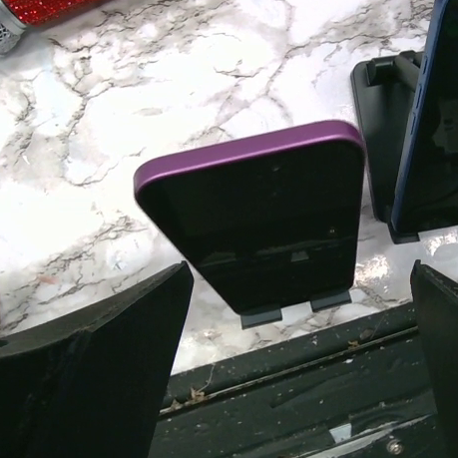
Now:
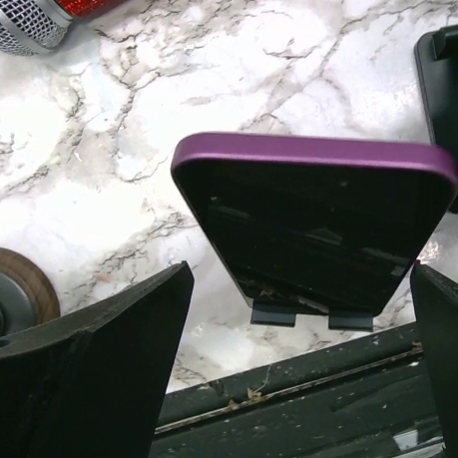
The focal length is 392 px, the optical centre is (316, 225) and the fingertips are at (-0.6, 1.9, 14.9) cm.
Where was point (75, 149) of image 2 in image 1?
[23, 152]
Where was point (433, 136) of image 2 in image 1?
[366, 154]
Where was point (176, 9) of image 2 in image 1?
[131, 25]
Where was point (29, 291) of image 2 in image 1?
out of view
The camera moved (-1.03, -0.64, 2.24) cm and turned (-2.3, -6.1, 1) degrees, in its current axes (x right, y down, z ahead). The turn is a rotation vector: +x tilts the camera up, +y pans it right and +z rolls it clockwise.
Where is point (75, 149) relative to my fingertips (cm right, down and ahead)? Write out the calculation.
Same point in image 1: (23, 152)
Lens distortion: small
Without the rotation = (23, 152) rotated by (2.3, 6.1, -1) degrees = (80, 146)
Parallax in x = 80 − 75 = 5 px, too small to triangulate
Estimated depth ≈ 25.7 cm
Right of the camera ≈ -16.0 cm
Down from the camera ≈ -5.1 cm
Offset = (right, down, depth) − fingertips = (-16.0, -5.1, 25.7) − (-0.6, 1.9, 14.9) = (-15.4, -7.0, 10.8) cm
Is that point where the fingertips would close? no
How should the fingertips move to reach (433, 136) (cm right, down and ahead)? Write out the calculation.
Same point in image 1: (366, 154)
Lens distortion: small
Without the rotation = (366, 154) rotated by (2.3, 6.1, -1) degrees = (408, 135)
Parallax in x = 408 − 433 = -25 px
Pixels from centre = 408 − 316 = 92 px
Depth = (focal length × move right − pixels from centre × move ahead) ÷ parallax = (392 × (-1.03) − 92 × 2.24) ÷ (-25) = (-403.76 − 206.08) ÷ (-25) = -609.84 ÷ (-25) = 24.4 cm
Right of the camera = (x − centre x) × depth ÷ focal length = (433 − 316) × 24.4 ÷ 392 = 7.3 cm
Down from the camera = (y − centre y) × depth ÷ focal length = (136 − 225) × 24.4 ÷ 392 = -5.5 cm
Offset = (right, down, depth) − fingertips = (7.3, -5.5, 24.4) − (-0.6, 1.9, 14.9) = (7.9, -7.4, 9.5) cm
Is that point where the fingertips would close? no
